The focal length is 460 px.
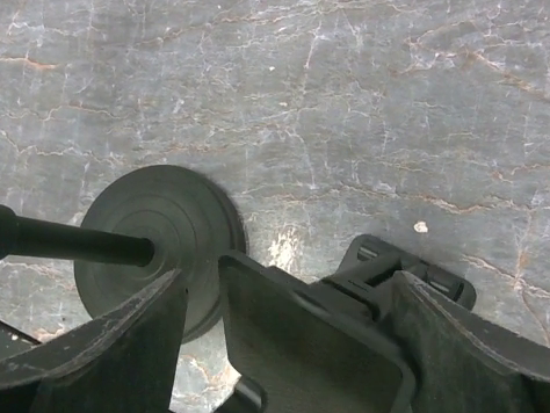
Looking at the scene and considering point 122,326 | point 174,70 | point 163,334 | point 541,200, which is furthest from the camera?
point 174,70

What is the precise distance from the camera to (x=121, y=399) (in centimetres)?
9.4

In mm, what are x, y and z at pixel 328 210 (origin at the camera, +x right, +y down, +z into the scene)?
(31, 2, 262)

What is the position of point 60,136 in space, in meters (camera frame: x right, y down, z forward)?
(-0.153, -0.050, 0.330)

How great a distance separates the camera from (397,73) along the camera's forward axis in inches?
10.46

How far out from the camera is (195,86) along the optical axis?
30.5 centimetres

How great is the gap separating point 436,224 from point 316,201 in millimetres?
69

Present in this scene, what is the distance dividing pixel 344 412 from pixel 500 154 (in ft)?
0.56

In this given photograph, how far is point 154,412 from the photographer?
116mm

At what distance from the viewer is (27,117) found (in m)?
0.34

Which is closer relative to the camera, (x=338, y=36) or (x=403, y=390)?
(x=403, y=390)

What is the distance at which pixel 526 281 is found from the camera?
22.5 cm

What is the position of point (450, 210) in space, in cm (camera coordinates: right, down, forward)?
(9.6, 0.2, 24.2)

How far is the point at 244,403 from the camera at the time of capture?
0.545 feet

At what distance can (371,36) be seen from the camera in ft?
0.90

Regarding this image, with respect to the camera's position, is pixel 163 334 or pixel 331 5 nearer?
pixel 163 334

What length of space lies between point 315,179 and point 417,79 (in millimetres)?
83

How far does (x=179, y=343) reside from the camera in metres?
0.14

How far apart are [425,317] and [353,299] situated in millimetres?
37

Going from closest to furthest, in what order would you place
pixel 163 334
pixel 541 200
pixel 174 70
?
pixel 163 334 < pixel 541 200 < pixel 174 70

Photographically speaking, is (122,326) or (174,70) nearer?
(122,326)

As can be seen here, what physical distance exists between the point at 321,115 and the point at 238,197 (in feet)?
0.23

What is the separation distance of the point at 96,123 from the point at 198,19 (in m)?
0.10
